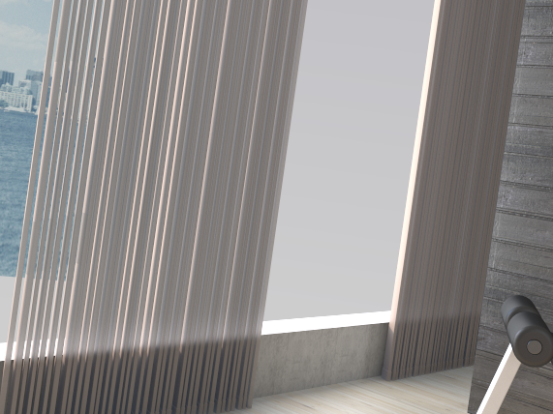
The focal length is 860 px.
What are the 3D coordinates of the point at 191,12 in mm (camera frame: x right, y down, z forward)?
(-289, -662, 2886)

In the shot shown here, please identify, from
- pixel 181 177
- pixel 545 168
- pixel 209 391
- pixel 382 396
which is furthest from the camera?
pixel 382 396

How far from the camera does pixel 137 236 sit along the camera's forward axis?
9.56 ft

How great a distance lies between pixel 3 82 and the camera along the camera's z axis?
3061 cm

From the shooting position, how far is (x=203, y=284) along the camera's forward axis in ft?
10.3

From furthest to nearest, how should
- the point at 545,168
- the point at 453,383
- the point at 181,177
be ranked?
1. the point at 453,383
2. the point at 545,168
3. the point at 181,177

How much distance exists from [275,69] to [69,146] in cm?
94

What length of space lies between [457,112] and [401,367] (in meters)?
1.27

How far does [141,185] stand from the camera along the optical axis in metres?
2.84

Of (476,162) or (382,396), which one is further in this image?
(476,162)

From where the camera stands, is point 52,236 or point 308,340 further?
point 308,340

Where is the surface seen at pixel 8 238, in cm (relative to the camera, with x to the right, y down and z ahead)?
(-969, 112, 3126)

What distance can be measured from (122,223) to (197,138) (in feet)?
1.42

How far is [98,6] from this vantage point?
8.58 ft

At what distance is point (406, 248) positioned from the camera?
4063 mm

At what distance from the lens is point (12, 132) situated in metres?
30.9

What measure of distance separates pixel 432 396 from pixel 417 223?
795 millimetres

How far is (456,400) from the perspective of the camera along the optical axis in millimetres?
3927

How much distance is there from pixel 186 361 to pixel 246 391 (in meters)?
0.37

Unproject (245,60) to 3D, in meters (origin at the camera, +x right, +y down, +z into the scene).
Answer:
(-0.11, -0.54, 3.13)

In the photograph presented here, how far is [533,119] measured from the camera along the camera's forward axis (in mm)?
3593

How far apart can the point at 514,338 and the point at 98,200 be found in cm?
149

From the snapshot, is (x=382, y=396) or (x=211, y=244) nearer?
(x=211, y=244)
